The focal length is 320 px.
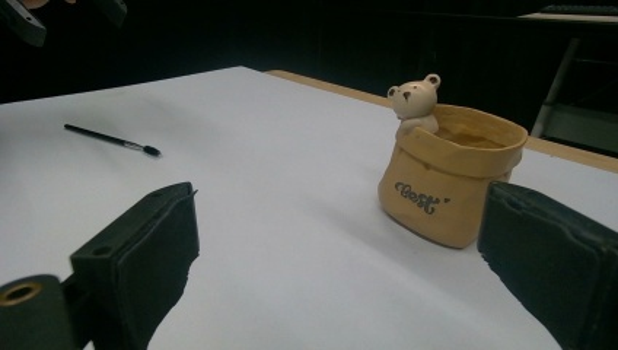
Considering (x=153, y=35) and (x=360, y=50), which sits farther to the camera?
(x=360, y=50)

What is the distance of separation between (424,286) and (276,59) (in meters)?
1.531

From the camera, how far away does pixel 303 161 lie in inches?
12.95

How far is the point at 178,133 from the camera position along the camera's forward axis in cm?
38.6

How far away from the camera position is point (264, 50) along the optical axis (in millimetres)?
1496

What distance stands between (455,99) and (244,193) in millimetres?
1688

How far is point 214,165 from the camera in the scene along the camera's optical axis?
0.318 m

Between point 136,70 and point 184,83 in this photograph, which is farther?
point 136,70

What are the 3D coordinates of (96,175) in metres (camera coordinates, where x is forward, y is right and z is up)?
(0.298, -0.200, -0.001)

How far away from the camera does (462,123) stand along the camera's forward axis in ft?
0.771

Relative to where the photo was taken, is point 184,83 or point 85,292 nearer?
point 85,292

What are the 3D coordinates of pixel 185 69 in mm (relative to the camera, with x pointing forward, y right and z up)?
(1250, -486, 417)

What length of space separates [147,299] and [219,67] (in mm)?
1425

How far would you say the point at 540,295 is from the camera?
0.229ft

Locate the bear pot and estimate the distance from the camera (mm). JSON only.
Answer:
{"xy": [452, 171], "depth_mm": 189}

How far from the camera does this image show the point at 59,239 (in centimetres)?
22.1

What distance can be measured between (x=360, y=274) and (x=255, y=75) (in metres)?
0.530

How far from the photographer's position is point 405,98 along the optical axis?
0.655 feet
